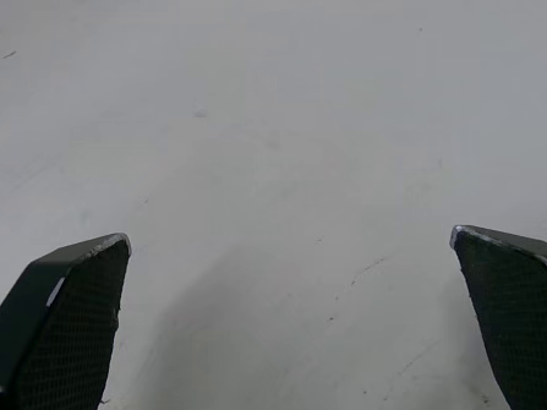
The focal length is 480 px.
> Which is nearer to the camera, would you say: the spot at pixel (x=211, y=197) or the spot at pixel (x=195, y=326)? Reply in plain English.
the spot at pixel (x=195, y=326)
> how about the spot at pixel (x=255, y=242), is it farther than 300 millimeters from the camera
No.
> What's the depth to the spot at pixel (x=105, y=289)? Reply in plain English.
87 millimeters, roughly.
